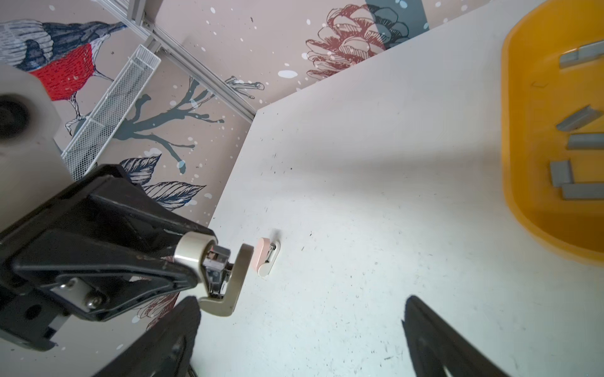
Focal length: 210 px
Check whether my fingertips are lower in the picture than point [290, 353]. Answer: no
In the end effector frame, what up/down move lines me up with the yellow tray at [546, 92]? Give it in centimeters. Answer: up 6.8
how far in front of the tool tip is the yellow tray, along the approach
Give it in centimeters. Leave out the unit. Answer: 18.8
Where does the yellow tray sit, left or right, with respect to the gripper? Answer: right
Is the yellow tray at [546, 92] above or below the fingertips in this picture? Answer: above
